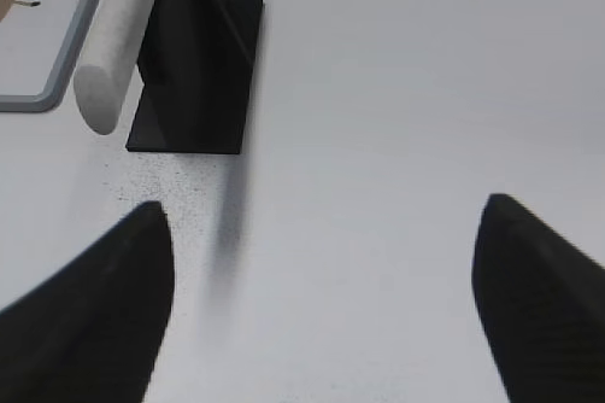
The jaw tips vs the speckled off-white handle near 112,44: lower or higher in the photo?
lower
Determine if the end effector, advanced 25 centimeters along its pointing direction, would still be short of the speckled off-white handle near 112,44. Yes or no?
no
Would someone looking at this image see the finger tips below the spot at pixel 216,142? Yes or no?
yes
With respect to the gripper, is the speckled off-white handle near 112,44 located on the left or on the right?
left
